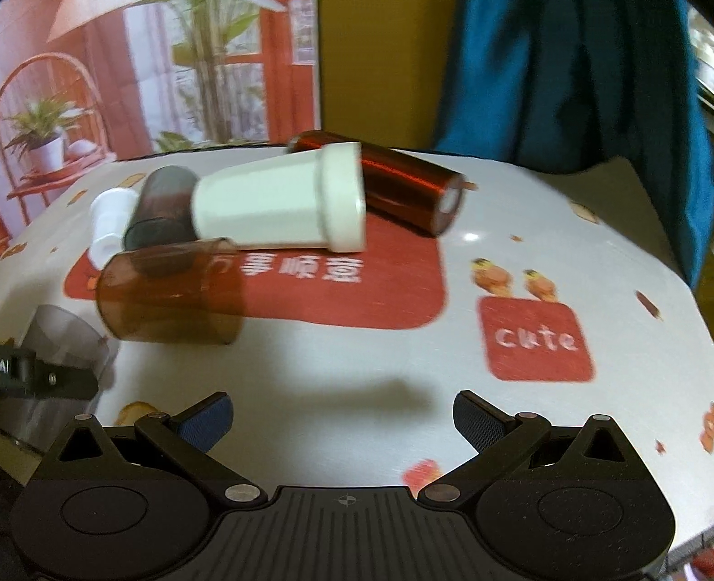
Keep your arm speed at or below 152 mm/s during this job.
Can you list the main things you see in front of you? Cups, a printed table covering, blue fabric, a picture backdrop
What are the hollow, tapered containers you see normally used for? They are normally used for holding drinks.
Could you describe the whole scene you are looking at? Several cups in different colours lie on their sides on a pale table surface printed with red patches and small cartoon figures. Behind them are a colourful picture of a room with a chair and plants, a yellowish-brown panel and hanging blue fabric. Your black gripper fingers are open at the bottom of the view, and another dark device is at the left edge.
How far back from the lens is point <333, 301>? About 24.6 centimetres.
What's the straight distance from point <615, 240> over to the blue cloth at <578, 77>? About 21.2 centimetres.
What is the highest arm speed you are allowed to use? 152 mm/s
